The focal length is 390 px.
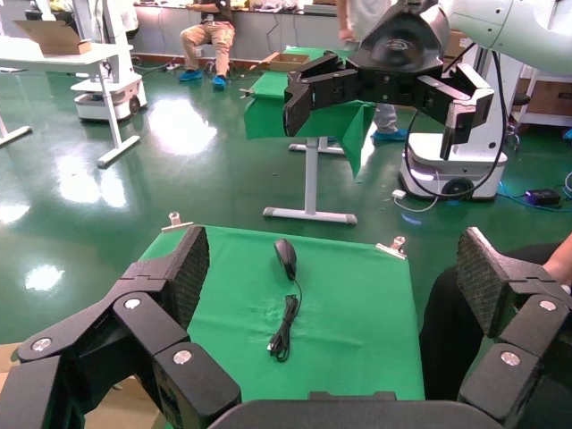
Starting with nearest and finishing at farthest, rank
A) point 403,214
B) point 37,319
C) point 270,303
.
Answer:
point 270,303, point 37,319, point 403,214

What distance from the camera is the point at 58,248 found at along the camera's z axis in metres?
2.031

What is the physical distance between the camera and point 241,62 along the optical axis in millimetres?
5259

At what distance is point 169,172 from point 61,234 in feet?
2.668

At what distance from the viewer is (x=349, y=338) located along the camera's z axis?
26.63 inches

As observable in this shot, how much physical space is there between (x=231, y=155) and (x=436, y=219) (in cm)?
155.9

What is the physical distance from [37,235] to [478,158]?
8.007 ft

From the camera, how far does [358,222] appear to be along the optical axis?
2.175 metres

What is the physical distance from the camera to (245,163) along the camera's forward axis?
2.875m

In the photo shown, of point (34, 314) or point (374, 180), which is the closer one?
point (34, 314)

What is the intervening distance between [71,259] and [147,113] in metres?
2.080

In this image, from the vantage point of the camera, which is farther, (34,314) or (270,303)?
(34,314)

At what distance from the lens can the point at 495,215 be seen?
2247 millimetres

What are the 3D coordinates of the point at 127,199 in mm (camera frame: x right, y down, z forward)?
(-963, -90, 2431)

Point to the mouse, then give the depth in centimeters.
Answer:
(284,257), 81.3 centimeters

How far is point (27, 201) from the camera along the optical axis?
94.37 inches

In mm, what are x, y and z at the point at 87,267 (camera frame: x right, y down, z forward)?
(-951, 256, 1916)

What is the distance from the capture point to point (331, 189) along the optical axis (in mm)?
2481
